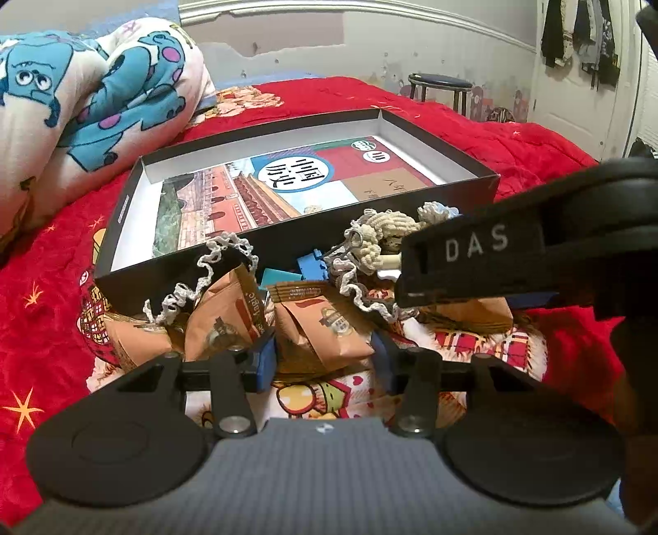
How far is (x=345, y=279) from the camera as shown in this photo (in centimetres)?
16.9

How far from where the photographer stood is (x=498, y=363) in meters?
0.084

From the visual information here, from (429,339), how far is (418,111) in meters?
0.463

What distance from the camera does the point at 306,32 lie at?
3.452 feet

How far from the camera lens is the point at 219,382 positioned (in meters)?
0.079

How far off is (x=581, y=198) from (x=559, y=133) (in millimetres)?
2970

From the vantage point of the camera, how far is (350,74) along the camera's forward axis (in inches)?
49.93

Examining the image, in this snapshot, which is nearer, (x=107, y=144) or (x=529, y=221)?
(x=529, y=221)

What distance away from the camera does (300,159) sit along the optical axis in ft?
1.075

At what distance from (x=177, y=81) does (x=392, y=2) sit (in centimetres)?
137.3

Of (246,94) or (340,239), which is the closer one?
(340,239)

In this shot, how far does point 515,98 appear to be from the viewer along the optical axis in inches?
76.16

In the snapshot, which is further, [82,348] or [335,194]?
[335,194]

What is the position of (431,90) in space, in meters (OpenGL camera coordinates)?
(0.627, 1.009, -1.530)

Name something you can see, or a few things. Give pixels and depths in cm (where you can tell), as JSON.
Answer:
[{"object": "rolled cartoon blanket", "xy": [82, 103]}, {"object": "open black box", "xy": [490, 181], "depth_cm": 22.2}, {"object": "patterned cloth", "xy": [304, 395], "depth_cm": 14.2}, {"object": "dark stool", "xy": [440, 82], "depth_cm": 106.9}, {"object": "white door", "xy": [584, 82]}]

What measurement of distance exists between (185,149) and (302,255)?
23.0 centimetres

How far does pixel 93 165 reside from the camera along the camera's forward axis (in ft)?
1.037

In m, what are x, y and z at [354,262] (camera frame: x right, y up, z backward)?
(0.018, 0.000, -0.188)
